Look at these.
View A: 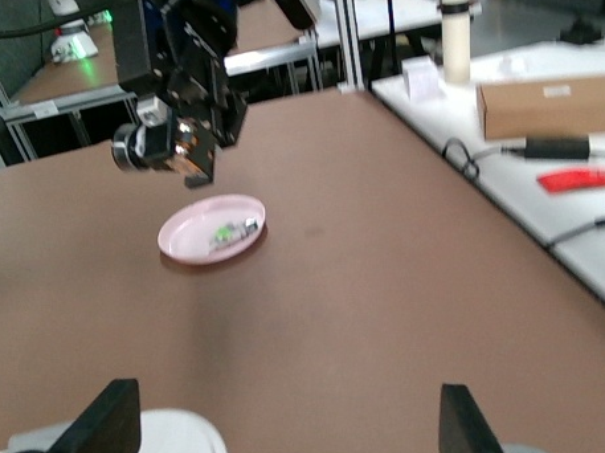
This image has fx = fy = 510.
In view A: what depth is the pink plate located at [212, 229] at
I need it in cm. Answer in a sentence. It's 89.0 centimetres away.
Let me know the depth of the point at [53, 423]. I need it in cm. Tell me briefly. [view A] Depth: 60.7 centimetres.
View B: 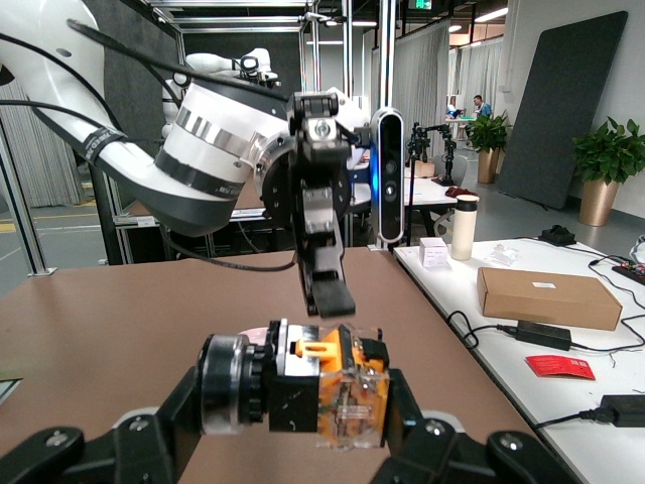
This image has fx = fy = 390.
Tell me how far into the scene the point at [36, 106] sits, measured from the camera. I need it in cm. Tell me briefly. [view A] 187.3 centimetres.
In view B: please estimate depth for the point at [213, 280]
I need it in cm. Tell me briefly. 119.5 centimetres, roughly.
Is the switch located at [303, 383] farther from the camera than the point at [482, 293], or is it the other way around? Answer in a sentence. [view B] My answer is the point at [482, 293].
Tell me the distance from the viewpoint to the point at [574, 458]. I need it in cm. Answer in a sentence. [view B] The camera is 59.3 centimetres from the point at [574, 458].
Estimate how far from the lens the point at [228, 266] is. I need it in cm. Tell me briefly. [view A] About 80.3 centimetres from the camera.
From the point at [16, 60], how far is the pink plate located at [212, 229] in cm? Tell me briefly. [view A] approx 170.6 centimetres
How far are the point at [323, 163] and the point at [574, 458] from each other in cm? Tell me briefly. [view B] About 61.9 centimetres.
